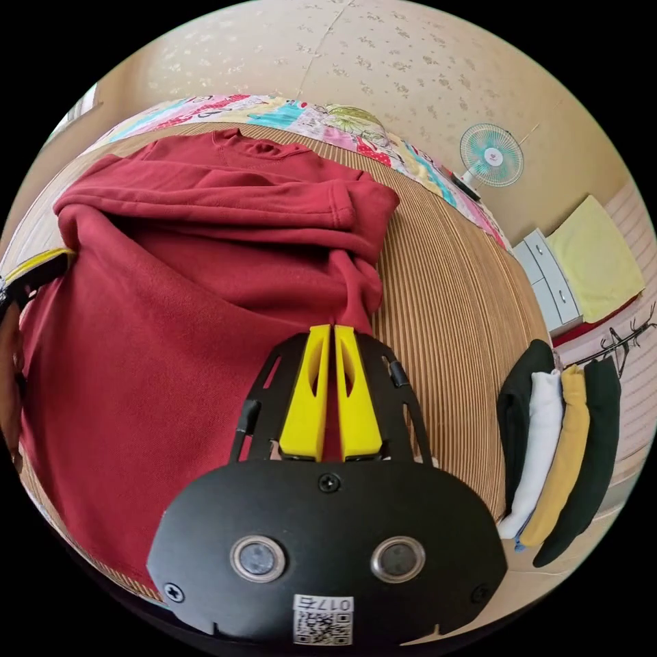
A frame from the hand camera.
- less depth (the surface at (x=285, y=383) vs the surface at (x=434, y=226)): the surface at (x=285, y=383)
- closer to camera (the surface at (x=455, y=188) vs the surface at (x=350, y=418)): the surface at (x=350, y=418)
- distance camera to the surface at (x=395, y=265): 245 millimetres
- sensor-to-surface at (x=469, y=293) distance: 304 millimetres
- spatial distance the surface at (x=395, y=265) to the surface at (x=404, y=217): 154 millimetres
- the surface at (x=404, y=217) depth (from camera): 311 millimetres
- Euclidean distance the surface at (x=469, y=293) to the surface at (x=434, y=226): 168 millimetres
